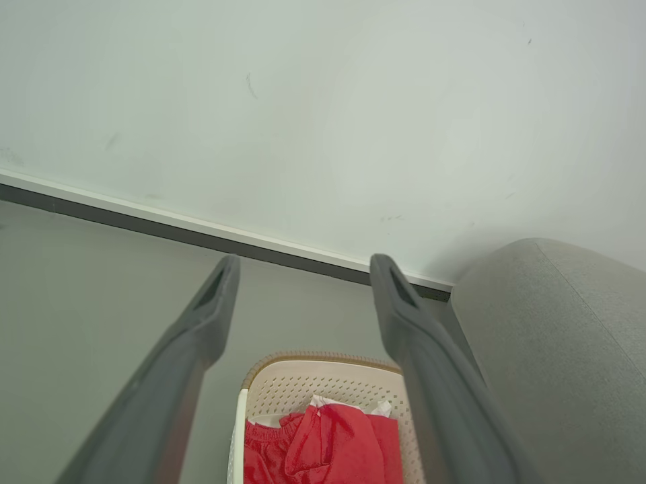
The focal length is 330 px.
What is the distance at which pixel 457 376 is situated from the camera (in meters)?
0.071

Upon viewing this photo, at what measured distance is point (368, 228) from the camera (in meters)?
0.713

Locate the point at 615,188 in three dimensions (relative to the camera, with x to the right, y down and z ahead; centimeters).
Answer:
(63.4, -11.6, 72.6)

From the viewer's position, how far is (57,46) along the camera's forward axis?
0.413 m

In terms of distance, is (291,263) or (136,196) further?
(291,263)

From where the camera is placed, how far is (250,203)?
62.9 centimetres

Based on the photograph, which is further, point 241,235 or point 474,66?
point 241,235

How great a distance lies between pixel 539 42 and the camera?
50.9 cm

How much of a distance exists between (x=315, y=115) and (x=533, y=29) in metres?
0.355

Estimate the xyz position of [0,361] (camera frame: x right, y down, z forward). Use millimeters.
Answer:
(-422, 158, 386)

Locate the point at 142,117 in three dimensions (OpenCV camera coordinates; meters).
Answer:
(-0.289, -0.199, 0.496)

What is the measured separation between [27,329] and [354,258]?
1.977ft

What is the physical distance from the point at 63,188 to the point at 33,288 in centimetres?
18.6

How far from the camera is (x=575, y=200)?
0.734 m

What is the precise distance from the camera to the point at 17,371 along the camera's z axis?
389mm

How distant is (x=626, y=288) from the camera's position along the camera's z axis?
555 millimetres

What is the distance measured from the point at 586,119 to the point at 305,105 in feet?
1.699

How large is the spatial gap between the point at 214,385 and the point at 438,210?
0.540m

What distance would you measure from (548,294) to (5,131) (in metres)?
0.927

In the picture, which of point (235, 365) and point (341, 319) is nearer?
point (235, 365)

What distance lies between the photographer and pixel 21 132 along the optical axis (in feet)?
1.563
